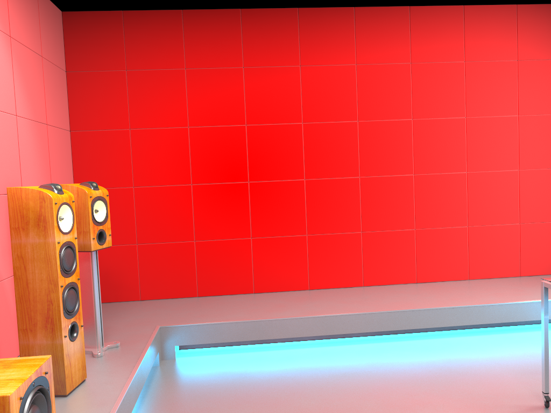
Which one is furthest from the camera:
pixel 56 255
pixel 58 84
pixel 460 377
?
pixel 58 84

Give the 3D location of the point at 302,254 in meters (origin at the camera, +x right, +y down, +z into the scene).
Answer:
(0.24, 0.43, 4.29)

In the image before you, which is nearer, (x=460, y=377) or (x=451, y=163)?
(x=460, y=377)

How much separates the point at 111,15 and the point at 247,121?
4.76 feet

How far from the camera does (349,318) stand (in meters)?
3.54

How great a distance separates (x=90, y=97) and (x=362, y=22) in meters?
2.46

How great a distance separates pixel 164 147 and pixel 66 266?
194 centimetres

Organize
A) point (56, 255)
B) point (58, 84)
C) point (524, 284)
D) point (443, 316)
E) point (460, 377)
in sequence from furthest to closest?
1. point (524, 284)
2. point (58, 84)
3. point (443, 316)
4. point (460, 377)
5. point (56, 255)

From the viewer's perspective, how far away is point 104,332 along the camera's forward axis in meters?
3.35

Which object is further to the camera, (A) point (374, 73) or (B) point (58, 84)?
(A) point (374, 73)

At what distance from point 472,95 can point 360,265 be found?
6.08ft

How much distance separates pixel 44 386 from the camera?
1.84 metres

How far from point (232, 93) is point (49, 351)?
8.51ft

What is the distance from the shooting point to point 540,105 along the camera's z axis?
4.39 meters

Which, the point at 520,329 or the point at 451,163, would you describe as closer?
the point at 520,329

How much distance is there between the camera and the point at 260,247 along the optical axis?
4255mm

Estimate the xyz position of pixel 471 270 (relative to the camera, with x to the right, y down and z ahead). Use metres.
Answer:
(1.82, 0.59, 4.43)

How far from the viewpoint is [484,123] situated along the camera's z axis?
14.3 ft

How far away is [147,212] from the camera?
13.6 ft

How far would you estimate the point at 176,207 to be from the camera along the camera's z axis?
164 inches

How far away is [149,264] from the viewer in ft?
13.7

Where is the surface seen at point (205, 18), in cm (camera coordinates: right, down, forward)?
(-60, -162, 410)

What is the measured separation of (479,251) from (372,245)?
101 centimetres
